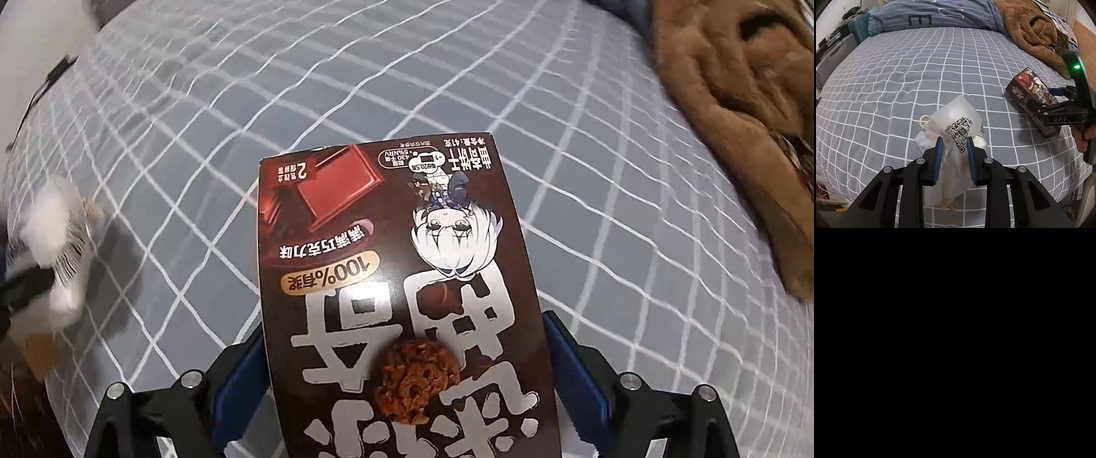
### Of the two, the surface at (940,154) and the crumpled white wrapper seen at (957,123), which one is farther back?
the crumpled white wrapper seen at (957,123)

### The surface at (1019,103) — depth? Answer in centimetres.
around 21.4 cm

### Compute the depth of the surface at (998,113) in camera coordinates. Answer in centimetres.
around 21.8 cm

